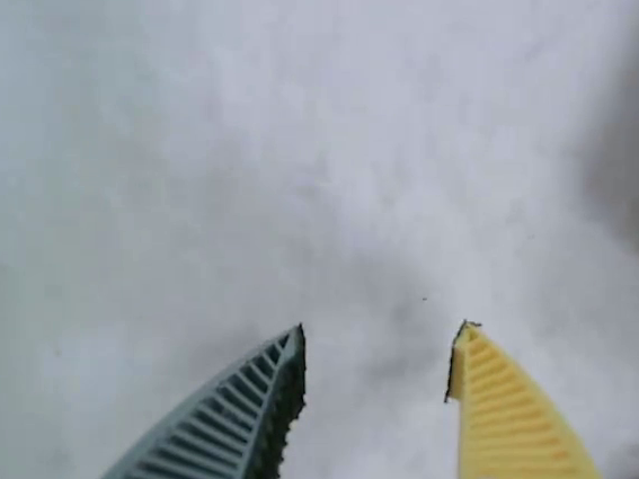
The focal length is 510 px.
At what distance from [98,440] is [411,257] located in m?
0.102

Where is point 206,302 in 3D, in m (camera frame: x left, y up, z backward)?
(0.031, -0.018, -0.142)

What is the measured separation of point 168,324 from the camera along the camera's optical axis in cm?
14.3

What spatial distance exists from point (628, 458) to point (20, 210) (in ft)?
0.599

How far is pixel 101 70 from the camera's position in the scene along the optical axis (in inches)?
5.55

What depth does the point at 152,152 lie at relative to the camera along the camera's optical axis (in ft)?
0.463

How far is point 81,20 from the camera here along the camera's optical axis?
141 mm

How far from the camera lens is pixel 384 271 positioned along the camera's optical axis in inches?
5.51

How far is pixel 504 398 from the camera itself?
9.8 cm

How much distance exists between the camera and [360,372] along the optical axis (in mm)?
141

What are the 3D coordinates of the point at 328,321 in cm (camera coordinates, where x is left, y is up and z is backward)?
(-0.3, -2.3, -14.1)

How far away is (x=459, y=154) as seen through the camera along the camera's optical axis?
0.138 metres

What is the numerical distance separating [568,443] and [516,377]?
1.8cm

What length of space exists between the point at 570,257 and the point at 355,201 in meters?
0.061

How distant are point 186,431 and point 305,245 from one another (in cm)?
6.2

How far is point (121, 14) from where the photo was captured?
0.459 feet

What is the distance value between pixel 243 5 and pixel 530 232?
99 millimetres

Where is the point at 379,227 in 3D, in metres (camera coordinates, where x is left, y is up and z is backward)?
(-0.016, 0.003, -0.139)
